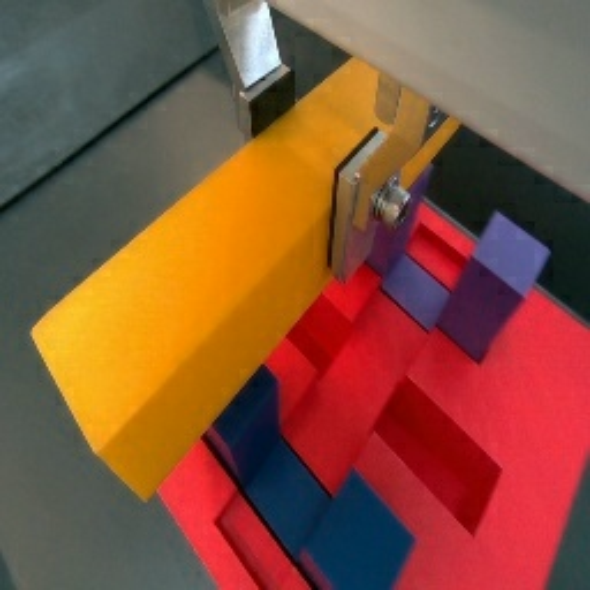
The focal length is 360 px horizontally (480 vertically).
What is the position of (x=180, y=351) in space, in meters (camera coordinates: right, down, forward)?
(-0.027, 0.011, 0.091)

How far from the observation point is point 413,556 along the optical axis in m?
0.177

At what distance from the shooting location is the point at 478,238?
32.6cm

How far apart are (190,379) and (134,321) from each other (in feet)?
0.060

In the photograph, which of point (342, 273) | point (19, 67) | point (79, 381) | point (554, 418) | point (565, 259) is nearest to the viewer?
point (79, 381)

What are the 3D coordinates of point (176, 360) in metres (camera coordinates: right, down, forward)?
(-0.028, 0.012, 0.090)

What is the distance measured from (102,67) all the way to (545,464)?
0.457 metres

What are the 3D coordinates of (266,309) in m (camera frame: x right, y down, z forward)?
(-0.007, 0.004, 0.112)

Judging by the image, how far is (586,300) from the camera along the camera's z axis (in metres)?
0.286

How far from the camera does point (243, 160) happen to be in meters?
0.126

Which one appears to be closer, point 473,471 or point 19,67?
point 473,471

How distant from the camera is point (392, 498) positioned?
0.188m

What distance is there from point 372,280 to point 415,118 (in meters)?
0.151

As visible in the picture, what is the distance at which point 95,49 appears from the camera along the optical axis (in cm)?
37.1

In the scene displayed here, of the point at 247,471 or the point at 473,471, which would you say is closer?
the point at 247,471

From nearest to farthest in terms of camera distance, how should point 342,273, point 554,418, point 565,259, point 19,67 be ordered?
point 342,273
point 554,418
point 565,259
point 19,67

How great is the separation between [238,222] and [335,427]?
0.135 metres

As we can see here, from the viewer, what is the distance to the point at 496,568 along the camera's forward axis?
0.175m

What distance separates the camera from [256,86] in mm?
127

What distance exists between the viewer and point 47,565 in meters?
0.223

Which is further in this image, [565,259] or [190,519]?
[565,259]

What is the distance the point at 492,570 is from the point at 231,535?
13.1 cm

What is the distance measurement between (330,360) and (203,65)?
1.065ft
